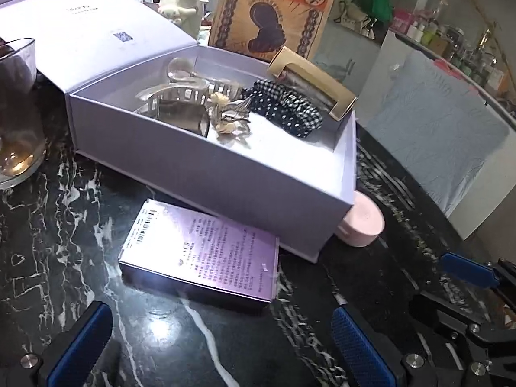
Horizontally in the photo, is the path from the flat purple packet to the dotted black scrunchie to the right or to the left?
right

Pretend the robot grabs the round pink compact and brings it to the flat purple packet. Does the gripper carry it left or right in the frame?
left

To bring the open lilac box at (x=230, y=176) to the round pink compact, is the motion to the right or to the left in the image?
right

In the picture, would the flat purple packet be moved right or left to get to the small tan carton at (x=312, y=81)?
right

